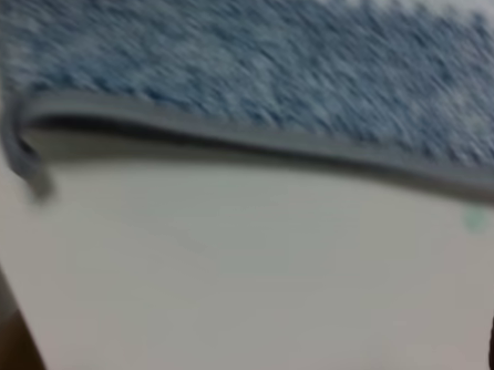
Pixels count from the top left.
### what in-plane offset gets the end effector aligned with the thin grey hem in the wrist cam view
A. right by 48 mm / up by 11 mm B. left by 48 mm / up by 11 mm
B

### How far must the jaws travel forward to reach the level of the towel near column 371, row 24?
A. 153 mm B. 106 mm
B

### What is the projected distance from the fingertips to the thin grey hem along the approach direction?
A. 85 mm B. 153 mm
A

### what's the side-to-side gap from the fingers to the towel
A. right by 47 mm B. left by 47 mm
A

